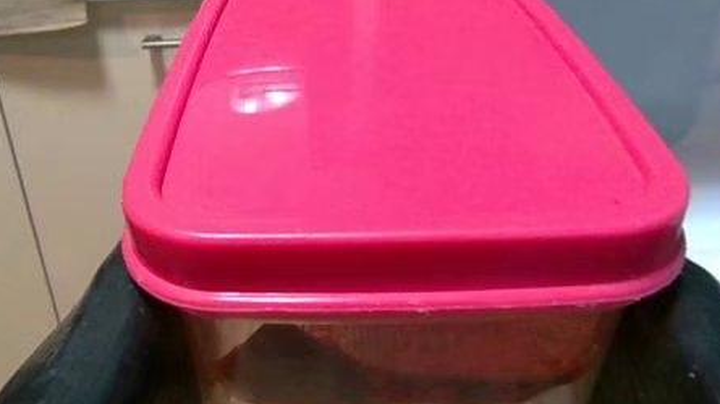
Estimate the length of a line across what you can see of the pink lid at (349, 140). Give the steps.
True size ≈ 6.1 cm
Opposite edges: (137, 144), (655, 135)
Apparent size = √((655 − 137)² + (144 − 135)²) = 518 px
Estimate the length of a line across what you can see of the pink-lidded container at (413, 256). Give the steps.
True size ≈ 5.9 cm
Opposite edges: (125, 256), (681, 256)
Apparent size = 681 − 125 = 556 px
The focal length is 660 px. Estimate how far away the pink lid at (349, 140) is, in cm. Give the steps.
Depth = focal length × true size / apparent size = 660 × 6.1 / 518 = 7.8 cm
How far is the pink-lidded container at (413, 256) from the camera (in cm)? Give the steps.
Depth = focal length × true size / apparent size = 660 × 5.9 / 556 = 7.0 cm
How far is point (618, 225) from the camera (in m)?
0.06
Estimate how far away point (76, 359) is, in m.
0.06
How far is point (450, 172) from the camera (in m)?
0.07
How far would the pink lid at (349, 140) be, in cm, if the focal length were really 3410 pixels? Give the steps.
Depth = focal length × true size / apparent size = 3410 × 6.1 / 518 = 40.2 cm
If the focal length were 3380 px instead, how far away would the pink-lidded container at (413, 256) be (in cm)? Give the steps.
Depth = focal length × true size / apparent size = 3380 × 5.9 / 556 = 35.9 cm
